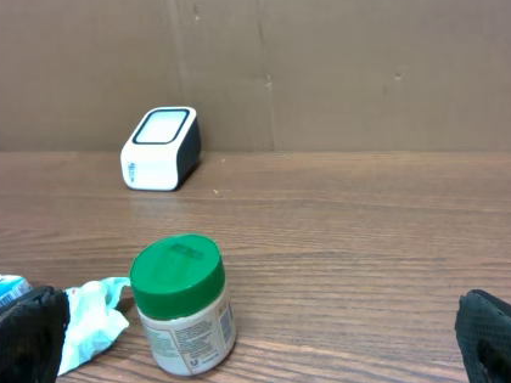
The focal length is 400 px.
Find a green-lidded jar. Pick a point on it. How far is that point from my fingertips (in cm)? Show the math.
Where the fingertips would meet: at (269, 308), depth ≈ 9.5 cm
Green-lidded jar: at (178, 270), depth ≈ 27.5 cm
Ahead = object depth - fingertip depth = 27.5 - 9.5 = 18.0 cm
Right of the fingertips ≈ -6.4 cm
Down from the fingertips ≈ 4.0 cm
Straight-line distance = √(ahead² + right² + down²) = √(18.0² + (-6.4)² + 4.0²) = 19.5 cm
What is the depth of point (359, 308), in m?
0.33
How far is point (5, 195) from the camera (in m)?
0.61
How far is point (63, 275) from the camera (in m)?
0.42
